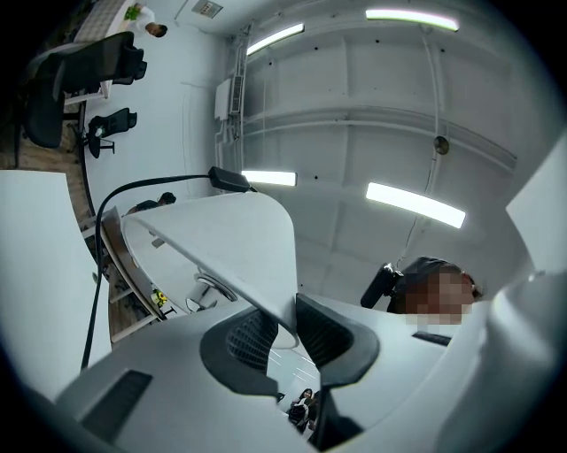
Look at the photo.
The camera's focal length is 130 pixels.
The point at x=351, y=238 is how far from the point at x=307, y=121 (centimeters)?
238.5 centimeters.

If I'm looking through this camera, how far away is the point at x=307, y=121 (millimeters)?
2004 millimeters.

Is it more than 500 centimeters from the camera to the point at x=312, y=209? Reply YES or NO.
NO.

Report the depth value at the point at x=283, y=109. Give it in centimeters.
208.4 centimeters.

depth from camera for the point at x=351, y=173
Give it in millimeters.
2101 millimeters.

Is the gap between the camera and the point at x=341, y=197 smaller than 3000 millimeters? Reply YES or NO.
YES.

